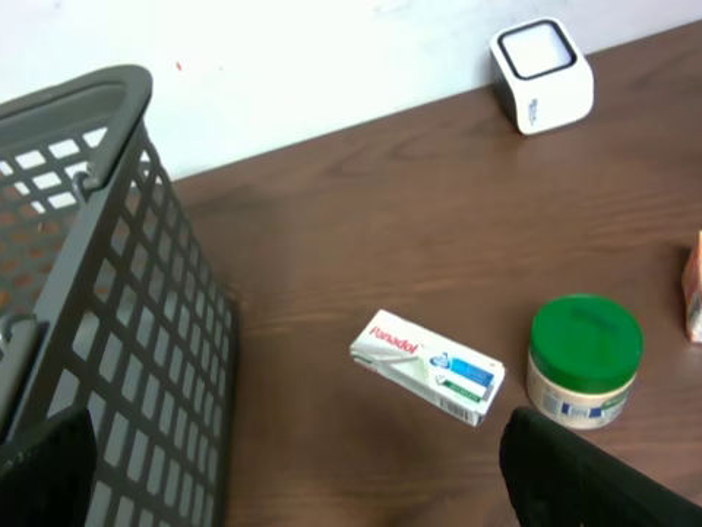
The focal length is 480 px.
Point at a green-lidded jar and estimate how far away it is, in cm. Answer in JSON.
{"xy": [585, 341], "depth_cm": 30.8}
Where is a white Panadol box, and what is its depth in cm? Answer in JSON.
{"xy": [452, 375], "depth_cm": 37.6}
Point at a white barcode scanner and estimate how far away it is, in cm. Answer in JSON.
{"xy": [544, 78], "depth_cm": 54.0}
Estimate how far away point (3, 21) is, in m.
0.589
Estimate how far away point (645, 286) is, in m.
0.410
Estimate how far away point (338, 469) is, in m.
0.387
